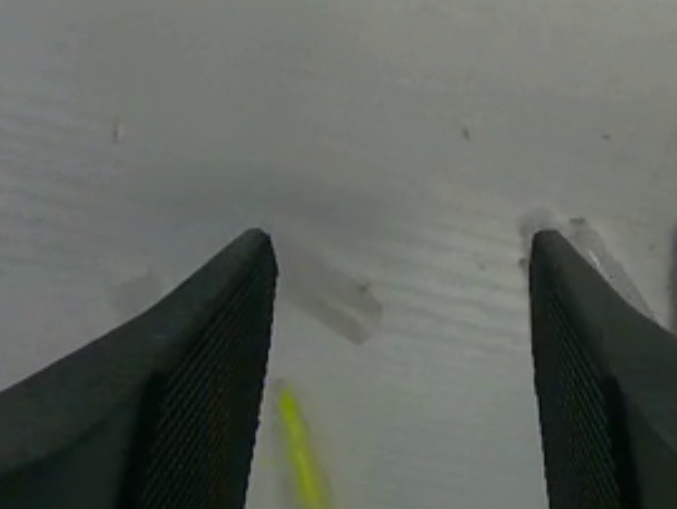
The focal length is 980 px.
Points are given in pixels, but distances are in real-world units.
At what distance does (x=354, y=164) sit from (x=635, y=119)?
0.064 metres

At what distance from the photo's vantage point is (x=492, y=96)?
0.679ft

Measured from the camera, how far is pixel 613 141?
8.35 inches

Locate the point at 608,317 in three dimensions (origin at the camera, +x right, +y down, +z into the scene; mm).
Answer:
(31, 7, 111)

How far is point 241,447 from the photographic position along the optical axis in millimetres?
134

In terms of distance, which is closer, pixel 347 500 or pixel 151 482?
pixel 151 482

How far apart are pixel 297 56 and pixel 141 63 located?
0.031 meters

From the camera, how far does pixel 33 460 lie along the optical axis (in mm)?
69

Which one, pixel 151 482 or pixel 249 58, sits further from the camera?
pixel 249 58

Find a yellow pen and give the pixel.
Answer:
[314, 502]

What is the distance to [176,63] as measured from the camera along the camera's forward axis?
20.0 cm

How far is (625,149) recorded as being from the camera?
8.38 inches

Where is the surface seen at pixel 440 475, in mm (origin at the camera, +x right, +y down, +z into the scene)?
(24, 50, 229)

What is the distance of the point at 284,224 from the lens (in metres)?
0.211

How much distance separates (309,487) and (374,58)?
95 mm

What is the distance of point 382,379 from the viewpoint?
0.222m

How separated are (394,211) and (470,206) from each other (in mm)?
17
